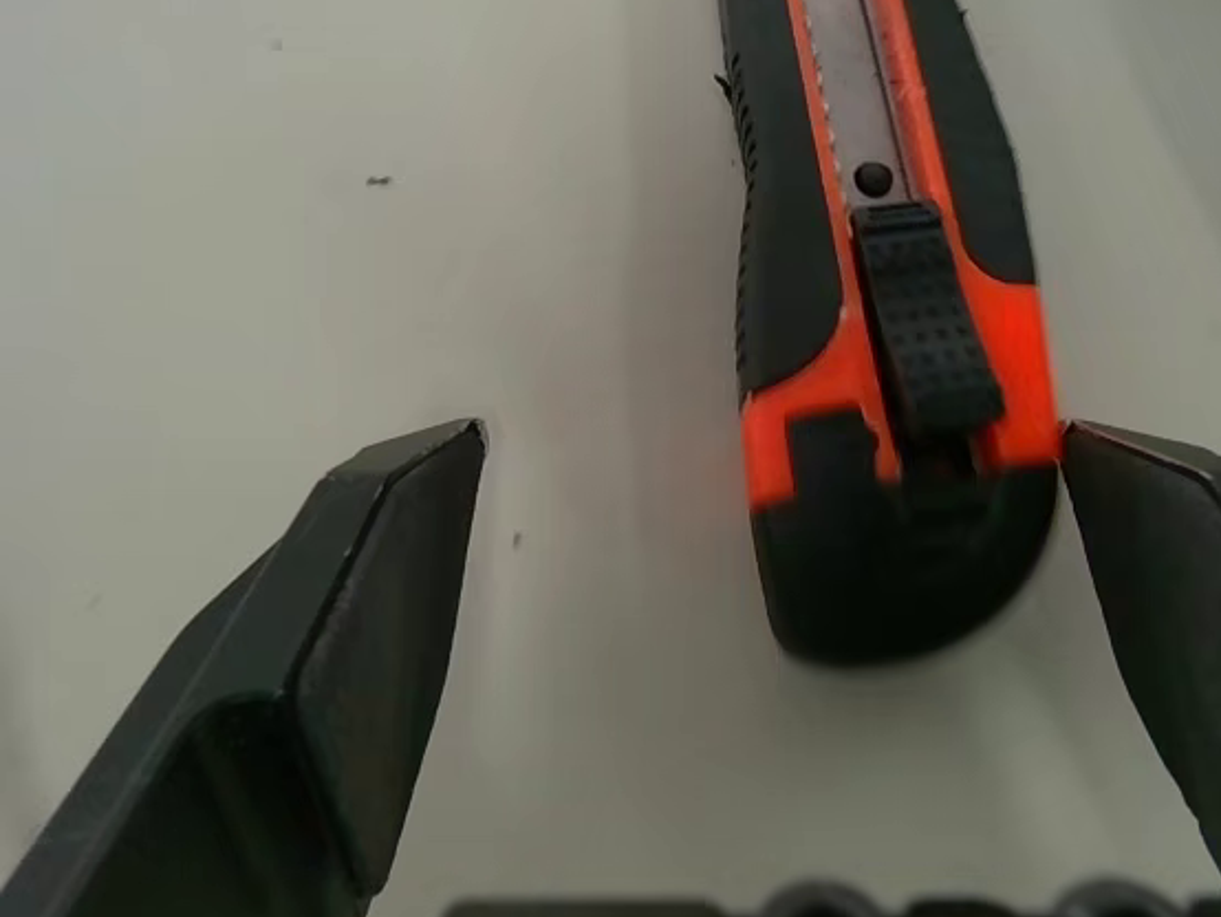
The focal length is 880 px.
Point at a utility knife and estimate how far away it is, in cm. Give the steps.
Position in the image: (880, 294)
Edge pixels: (738, 273), (1028, 247)
Apparent span = sqrt((1028 - 738)**2 + (273 - 247)**2) = 291 px
Actual span ~ 3.5 cm
Depth = focal length * actual span / apparent span = 880 * 3.5 / 291 = 10.6 cm
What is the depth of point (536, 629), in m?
0.106
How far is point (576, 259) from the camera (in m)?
0.121
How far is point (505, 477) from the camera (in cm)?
11.2
